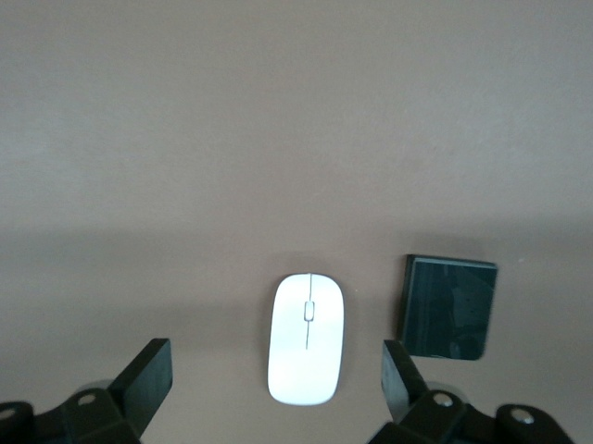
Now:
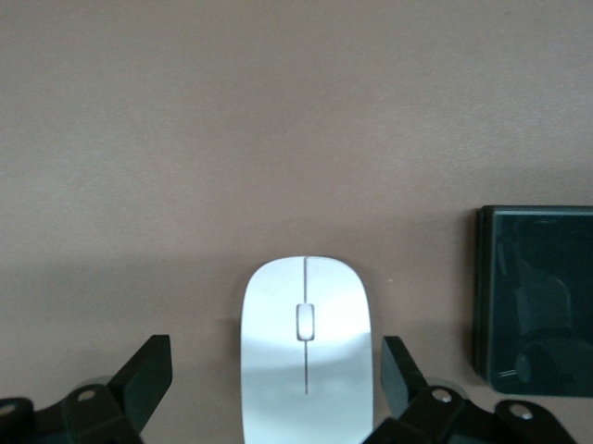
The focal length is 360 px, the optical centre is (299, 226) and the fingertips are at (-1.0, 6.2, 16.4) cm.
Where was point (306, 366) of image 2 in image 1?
[308, 334]
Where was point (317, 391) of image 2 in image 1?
[312, 349]
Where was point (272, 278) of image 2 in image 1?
[292, 285]
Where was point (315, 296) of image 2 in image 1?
[315, 297]
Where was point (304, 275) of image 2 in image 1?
[310, 284]
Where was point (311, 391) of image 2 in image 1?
[309, 348]
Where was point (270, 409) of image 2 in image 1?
[286, 356]
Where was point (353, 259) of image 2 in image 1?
[336, 277]
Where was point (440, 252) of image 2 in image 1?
[384, 276]
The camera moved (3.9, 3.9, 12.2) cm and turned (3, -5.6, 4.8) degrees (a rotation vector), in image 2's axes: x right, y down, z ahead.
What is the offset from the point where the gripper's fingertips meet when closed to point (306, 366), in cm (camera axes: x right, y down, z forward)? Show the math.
In image 1: (308, 334)
Lens distortion: small
Corrected for the turn = (308, 334) rotated by (-3, 5.6, -4.8) degrees = (354, 353)
Parallax in x = 354 - 306 = 48 px
Pixels from centre = 354 - 299 = 55 px
Depth = (focal length * move right - pixels from centre * move ahead) / parallax = (360 * 3.9 - 55 * 12.2) / 48 = (1404 - 671) / 48 = 733 / 48 = 15.3 cm
Right of the camera = (x - centre x) * depth / focal length = (306 - 299) * 15.3 / 360 = 0.3 cm
Down from the camera = (y - centre y) * depth / focal length = (366 - 226) * 15.3 / 360 = 6.0 cm
From the fingertips = (right, down, depth) - fingertips = (0.3, 6.0, 15.3) - (-1.0, 6.2, 16.4) = (1.3, -0.2, -1.1) cm
Between the fingers? yes
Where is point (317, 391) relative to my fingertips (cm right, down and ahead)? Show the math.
In image 1: (312, 349)
Lens distortion: small
Corrected for the turn = (312, 349) rotated by (-3, 5.6, -4.8) degrees = (359, 369)
Parallax in x = 359 - 317 = 42 px
Pixels from centre = 359 - 299 = 60 px
Depth = (focal length * move right - pixels from centre * move ahead) / parallax = (360 * 3.9 - 60 * 12.2) / 42 = (1404 - 732) / 42 = 672 / 42 = 16.0 cm
Right of the camera = (x - centre x) * depth / focal length = (317 - 299) * 16.0 / 360 = 0.8 cm
Down from the camera = (y - centre y) * depth / focal length = (391 - 226) * 16.0 / 360 = 7.3 cm
From the fingertips = (right, down, depth) - fingertips = (0.8, 7.3, 16.0) - (-1.0, 6.2, 16.4) = (1.8, 1.1, -0.4) cm
Between the fingers? maybe
